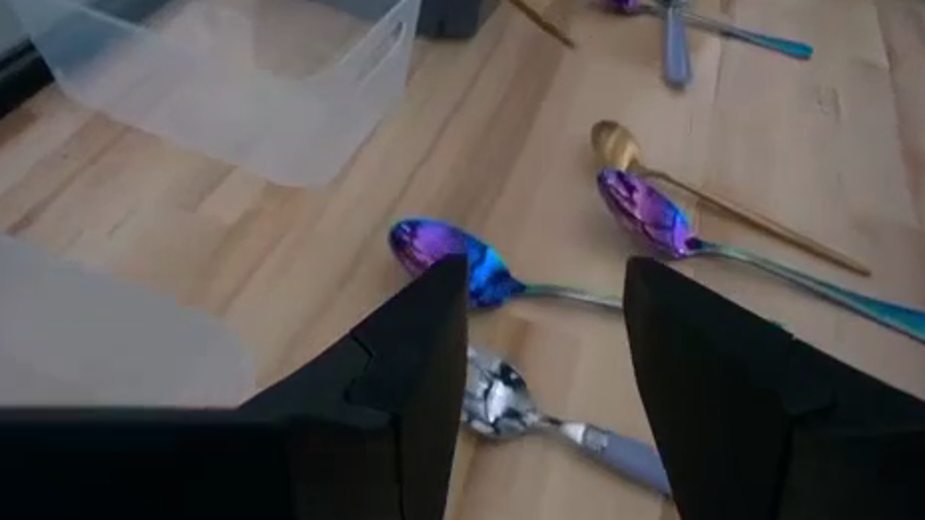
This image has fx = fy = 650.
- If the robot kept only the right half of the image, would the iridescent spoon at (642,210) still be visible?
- Yes.
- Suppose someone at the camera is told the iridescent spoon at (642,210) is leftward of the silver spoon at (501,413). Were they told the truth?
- No.
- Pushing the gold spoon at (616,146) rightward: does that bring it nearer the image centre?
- No.
